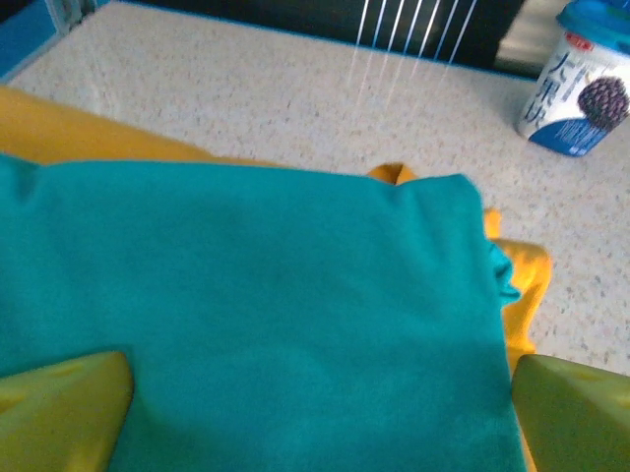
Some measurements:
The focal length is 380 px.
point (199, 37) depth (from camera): 37.6 cm
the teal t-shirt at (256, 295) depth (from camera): 9.7 cm
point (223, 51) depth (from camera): 36.4 cm
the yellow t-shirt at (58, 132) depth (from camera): 12.3 cm
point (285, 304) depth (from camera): 9.6 cm
